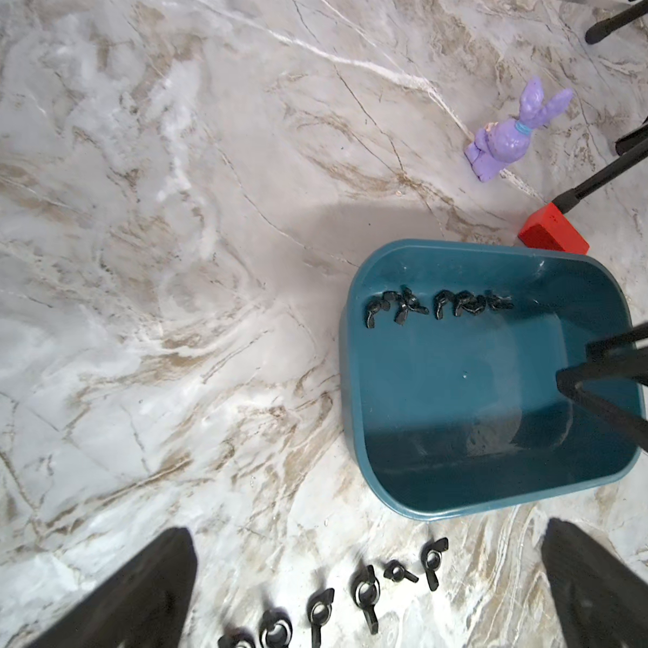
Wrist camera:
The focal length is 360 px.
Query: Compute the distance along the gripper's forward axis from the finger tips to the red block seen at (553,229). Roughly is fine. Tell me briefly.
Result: Looks like 0.27 meters.
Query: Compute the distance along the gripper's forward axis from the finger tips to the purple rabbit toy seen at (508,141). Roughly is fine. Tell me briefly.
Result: Looks like 0.27 meters.
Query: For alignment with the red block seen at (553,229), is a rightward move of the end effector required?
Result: Yes
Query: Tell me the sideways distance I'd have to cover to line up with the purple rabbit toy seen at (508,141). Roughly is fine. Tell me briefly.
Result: About 0.12 meters to the right.
